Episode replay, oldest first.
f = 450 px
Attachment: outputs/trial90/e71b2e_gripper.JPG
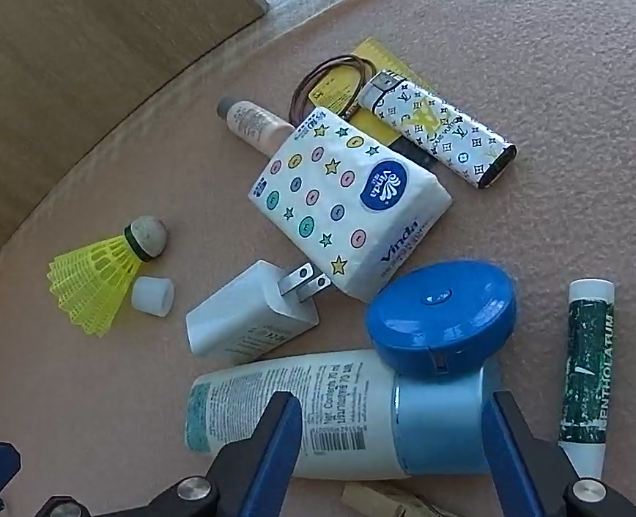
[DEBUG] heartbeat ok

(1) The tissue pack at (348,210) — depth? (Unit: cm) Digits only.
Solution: 15.8
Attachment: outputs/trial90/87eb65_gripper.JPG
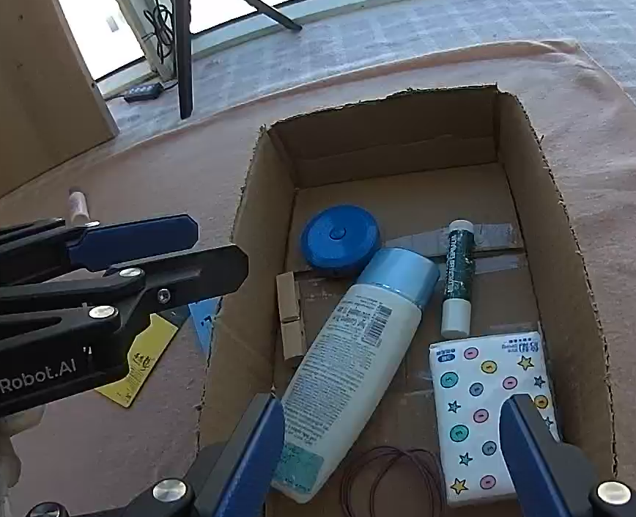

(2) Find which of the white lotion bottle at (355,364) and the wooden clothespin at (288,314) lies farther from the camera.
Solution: wooden clothespin
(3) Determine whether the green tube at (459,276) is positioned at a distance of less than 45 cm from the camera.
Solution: Yes.
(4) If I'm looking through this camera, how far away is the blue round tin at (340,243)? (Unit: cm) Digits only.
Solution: 26.4
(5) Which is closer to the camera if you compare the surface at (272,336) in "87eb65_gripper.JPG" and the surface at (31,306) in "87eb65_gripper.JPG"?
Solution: surface at (31,306) in "87eb65_gripper.JPG"
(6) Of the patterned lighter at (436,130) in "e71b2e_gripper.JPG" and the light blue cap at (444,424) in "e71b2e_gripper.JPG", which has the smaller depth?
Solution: light blue cap
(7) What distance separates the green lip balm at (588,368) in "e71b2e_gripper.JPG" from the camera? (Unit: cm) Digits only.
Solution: 10.7
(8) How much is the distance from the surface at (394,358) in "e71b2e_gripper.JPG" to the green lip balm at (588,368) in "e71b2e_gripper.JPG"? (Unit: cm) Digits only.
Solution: 5.7
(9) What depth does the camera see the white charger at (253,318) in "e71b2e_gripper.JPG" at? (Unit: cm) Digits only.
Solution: 16.7
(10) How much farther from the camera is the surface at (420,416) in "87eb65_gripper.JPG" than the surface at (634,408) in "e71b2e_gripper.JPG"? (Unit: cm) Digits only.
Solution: 9.6
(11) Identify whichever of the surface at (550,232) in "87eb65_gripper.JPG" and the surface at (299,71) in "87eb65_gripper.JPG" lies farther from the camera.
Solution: surface at (299,71) in "87eb65_gripper.JPG"
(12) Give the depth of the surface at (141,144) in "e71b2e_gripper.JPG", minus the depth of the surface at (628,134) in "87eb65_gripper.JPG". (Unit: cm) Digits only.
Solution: 6.8
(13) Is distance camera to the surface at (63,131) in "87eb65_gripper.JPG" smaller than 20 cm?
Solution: No.
